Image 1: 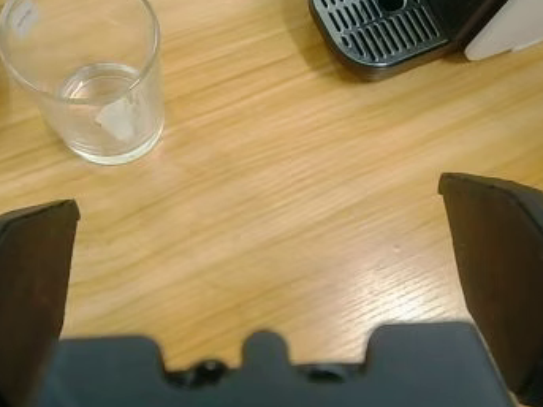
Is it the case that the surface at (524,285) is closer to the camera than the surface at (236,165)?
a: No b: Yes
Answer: b: Yes
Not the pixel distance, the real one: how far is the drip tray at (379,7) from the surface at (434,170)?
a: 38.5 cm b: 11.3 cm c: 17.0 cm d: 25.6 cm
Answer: b: 11.3 cm
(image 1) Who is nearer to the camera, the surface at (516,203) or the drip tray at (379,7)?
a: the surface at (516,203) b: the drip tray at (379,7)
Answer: a: the surface at (516,203)
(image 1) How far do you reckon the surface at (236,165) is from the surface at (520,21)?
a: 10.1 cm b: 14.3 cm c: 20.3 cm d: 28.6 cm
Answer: c: 20.3 cm
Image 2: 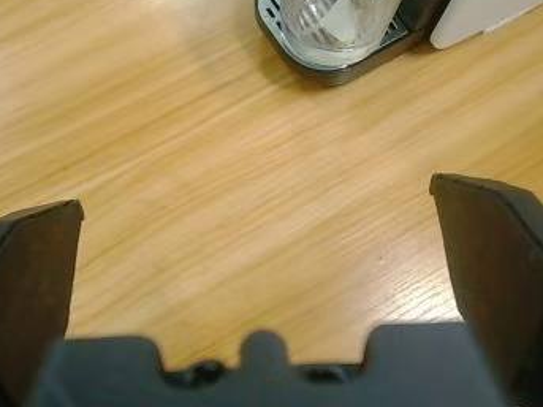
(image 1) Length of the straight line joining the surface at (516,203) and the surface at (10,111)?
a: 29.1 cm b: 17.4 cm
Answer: a: 29.1 cm
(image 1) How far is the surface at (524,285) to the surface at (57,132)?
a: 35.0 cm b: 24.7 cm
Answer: b: 24.7 cm
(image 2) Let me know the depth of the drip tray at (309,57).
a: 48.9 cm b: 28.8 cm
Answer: b: 28.8 cm
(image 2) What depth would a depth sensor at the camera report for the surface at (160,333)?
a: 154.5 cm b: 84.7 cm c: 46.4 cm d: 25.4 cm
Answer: d: 25.4 cm
